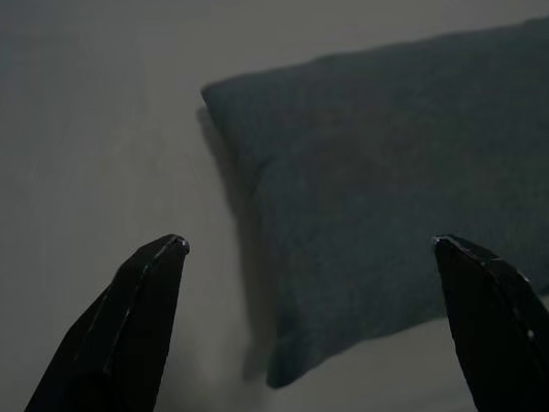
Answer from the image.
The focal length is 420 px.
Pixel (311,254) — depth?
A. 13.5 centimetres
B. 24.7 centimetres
B. 24.7 centimetres
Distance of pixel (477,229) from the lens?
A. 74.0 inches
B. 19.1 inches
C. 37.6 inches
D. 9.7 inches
D. 9.7 inches
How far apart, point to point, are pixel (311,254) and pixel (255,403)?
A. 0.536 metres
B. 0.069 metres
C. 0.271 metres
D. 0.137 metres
D. 0.137 metres
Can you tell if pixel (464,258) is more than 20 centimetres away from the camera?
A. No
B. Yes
A. No
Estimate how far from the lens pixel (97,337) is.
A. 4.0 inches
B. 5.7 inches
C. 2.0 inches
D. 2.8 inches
D. 2.8 inches
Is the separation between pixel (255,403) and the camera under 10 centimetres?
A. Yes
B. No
B. No
